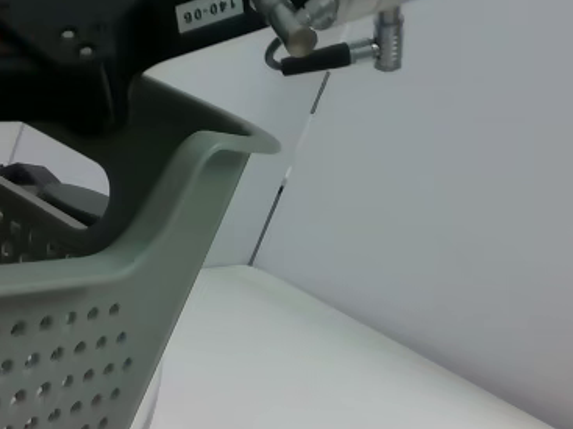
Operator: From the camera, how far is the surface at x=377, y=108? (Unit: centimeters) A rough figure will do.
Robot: 90
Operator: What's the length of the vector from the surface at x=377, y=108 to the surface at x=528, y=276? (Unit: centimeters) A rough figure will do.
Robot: 21
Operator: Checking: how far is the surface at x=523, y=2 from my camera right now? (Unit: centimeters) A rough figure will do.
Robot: 85
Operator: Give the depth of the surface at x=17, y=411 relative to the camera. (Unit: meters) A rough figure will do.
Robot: 0.23
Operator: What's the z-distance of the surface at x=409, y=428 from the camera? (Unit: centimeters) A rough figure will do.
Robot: 67
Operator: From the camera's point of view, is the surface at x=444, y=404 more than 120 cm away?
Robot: No.
